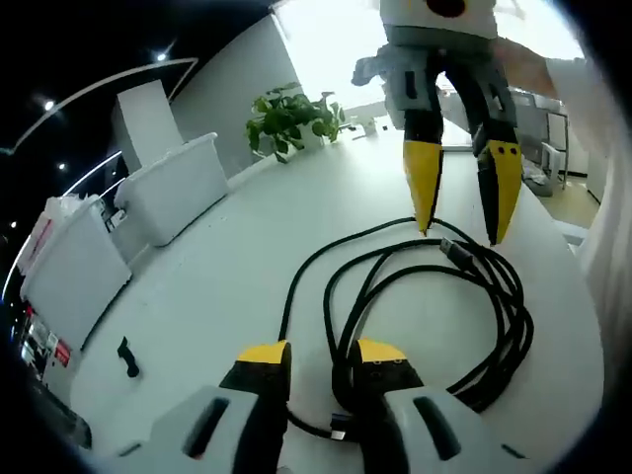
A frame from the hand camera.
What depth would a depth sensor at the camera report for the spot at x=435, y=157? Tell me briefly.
I'd say 3.5 inches.
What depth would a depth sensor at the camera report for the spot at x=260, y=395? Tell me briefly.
I'd say 2.4 inches.
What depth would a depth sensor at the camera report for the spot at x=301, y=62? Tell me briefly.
I'd say 67.2 inches.
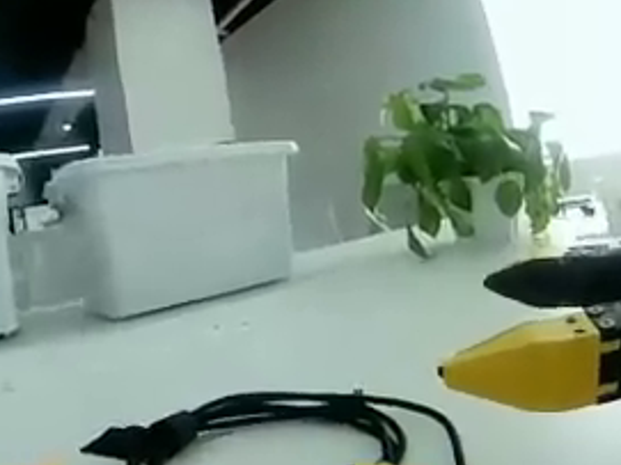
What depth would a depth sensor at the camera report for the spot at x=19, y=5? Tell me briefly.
I'd say 116.4 inches.
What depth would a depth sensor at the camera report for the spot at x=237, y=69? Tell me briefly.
I'd say 171.0 inches.
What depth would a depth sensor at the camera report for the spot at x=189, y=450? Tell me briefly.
I'd say 10.0 inches.
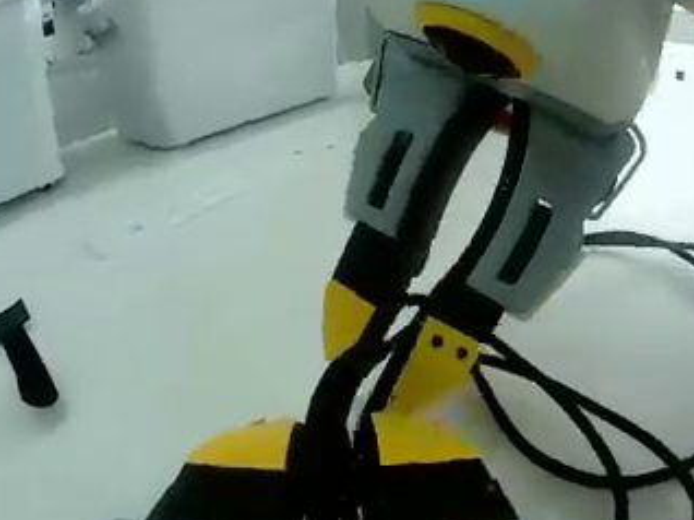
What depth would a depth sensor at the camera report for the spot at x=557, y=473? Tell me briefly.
I'd say 5.6 inches.
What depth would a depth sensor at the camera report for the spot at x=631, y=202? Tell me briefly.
I'd say 11.8 inches.
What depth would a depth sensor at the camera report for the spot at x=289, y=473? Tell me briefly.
I'd say 3.4 inches.
